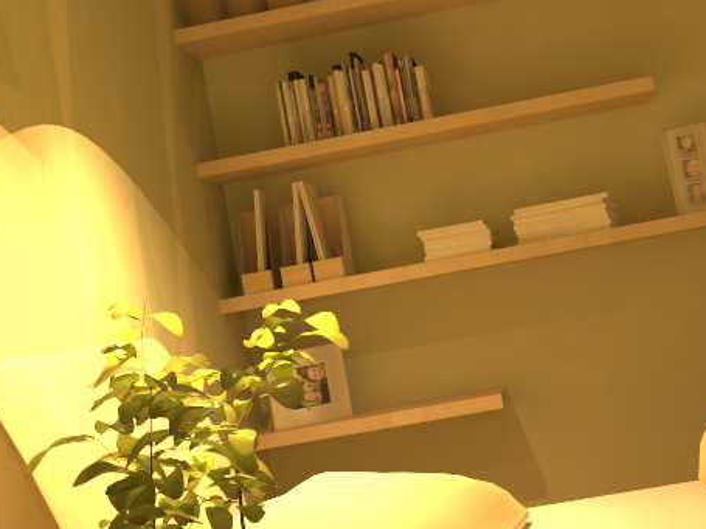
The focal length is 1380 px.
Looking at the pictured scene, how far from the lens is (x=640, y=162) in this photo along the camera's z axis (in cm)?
411

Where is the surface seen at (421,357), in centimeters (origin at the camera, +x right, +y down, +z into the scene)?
(21, 28, 420)

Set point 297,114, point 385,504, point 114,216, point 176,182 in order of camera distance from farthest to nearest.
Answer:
point 297,114, point 176,182, point 114,216, point 385,504

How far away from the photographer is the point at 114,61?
133 inches

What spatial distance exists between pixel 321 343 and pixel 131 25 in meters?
1.19

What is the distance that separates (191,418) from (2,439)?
74 cm

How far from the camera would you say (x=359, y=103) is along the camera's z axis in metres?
4.00

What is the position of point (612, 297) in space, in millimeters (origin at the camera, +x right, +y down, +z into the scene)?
(779, 97, 4117)

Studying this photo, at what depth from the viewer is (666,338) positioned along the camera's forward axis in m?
4.09

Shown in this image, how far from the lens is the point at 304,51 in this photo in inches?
168

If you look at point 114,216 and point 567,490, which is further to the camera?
point 567,490

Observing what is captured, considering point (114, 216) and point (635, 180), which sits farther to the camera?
point (635, 180)

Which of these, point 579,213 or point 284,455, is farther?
point 284,455

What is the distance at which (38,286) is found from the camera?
104 inches

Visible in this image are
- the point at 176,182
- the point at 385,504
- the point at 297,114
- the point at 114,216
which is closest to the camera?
the point at 385,504

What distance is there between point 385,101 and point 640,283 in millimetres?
939

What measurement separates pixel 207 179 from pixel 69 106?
1104 millimetres

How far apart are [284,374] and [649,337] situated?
2.27 meters

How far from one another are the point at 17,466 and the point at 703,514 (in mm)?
1252

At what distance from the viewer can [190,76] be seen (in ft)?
13.5

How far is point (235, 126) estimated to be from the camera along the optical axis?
169 inches

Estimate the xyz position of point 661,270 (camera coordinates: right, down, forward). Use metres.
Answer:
(0.92, 0.02, 4.10)

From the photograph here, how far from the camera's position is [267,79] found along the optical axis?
4.28m
